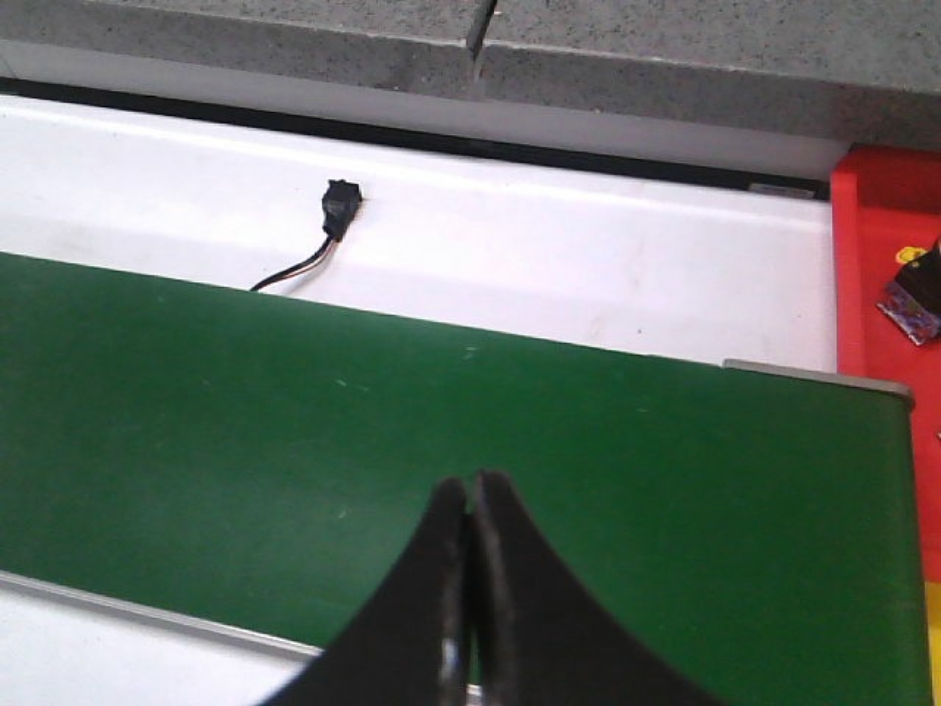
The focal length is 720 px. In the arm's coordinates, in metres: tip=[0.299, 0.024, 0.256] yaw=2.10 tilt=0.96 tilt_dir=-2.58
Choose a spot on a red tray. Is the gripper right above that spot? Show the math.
Red tray: at (887, 190)
Going straight down, the gripper lands at: (506, 703)
Offset right in the picture ≈ 0.233 m
Offset up in the picture ≈ 0.272 m
Picture right, in the arm's axes = (cos(yaw), sin(yaw)) = (cos(2.10), sin(2.10)) = (-0.505, 0.863)
Picture up, in the arm's axes = (-sin(yaw), cos(yaw)) = (-0.863, -0.505)
Move = offset right · picture right + offset up · picture up = 0.233 · (-0.505, 0.863) + 0.272 · (-0.863, -0.505) = (-0.352, 0.064) m
Target = tip + move = (0.299, 0.024) + (-0.352, 0.064) = (-0.053, 0.088) m
Length of the move = √((-0.352)² + 0.064²) = 0.358 m
Lined up (within 0.02 m)? 0.358 ≥ 0.02, so no
